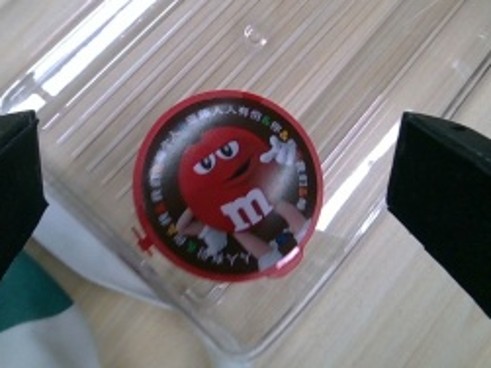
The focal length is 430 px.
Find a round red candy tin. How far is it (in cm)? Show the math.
Location: (227, 167)
Edges: (227, 91), (227, 280)
Apparent size = 280 - 91 = 189 px
Real size: about 6.3 cm
Distance from the camera = focal length * real size / apparent size = 430 * 6.3 / 189 = 14.3 cm
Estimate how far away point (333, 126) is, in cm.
23.4
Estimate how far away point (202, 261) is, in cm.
13.3
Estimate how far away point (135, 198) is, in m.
0.137
